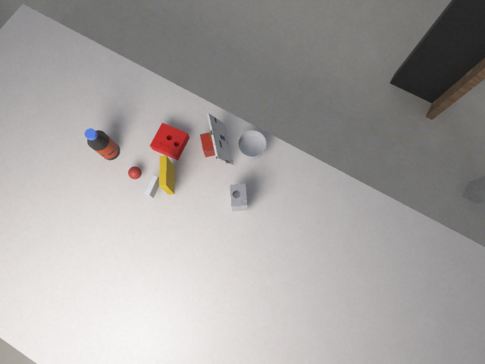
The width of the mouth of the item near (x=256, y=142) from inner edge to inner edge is 8.4 centimetres.
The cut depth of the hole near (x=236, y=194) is 2.8 centimetres.
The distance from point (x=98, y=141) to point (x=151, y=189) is 19.7 centimetres.
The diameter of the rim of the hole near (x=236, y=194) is 2.3 centimetres.
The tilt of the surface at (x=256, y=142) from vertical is 89°.
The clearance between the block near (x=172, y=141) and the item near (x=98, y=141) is 10.4 centimetres.
